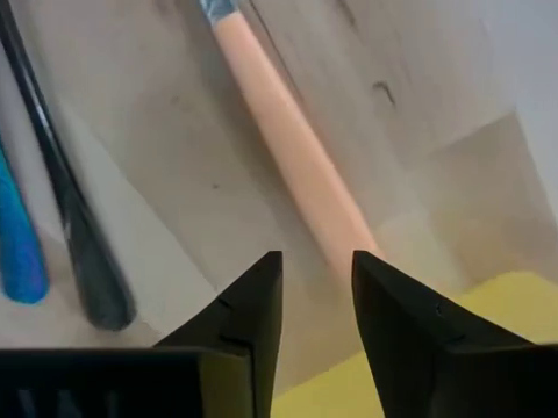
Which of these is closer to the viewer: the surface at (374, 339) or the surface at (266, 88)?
The surface at (374, 339).
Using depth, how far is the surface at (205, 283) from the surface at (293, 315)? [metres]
0.040 m.
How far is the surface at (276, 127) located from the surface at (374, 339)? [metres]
0.081 m.
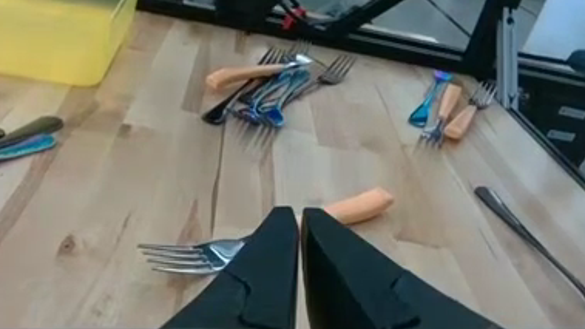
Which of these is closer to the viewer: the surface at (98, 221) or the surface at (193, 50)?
The surface at (98, 221).
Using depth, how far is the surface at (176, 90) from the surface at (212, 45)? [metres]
0.149 m.
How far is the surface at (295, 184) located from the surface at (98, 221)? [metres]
0.157 m.
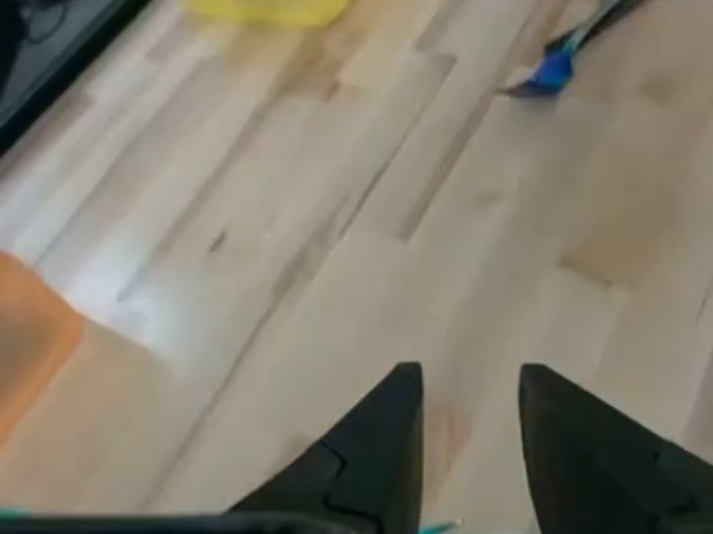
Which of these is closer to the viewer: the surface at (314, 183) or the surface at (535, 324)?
The surface at (535, 324).
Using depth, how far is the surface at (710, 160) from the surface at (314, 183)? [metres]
0.248 m.
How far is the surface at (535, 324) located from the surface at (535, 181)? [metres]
0.097 m.
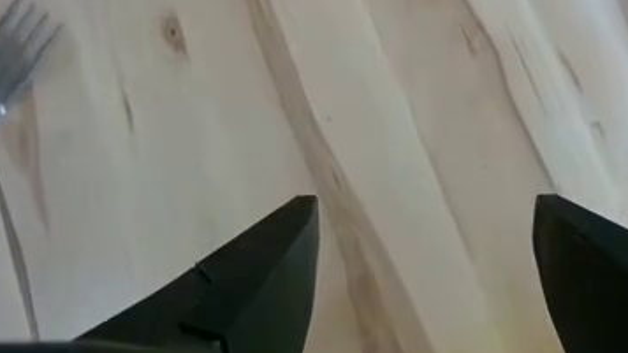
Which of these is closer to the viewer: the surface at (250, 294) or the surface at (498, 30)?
The surface at (250, 294).
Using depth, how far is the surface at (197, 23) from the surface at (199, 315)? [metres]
0.227 m.
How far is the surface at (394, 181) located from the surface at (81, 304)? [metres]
0.138 m.
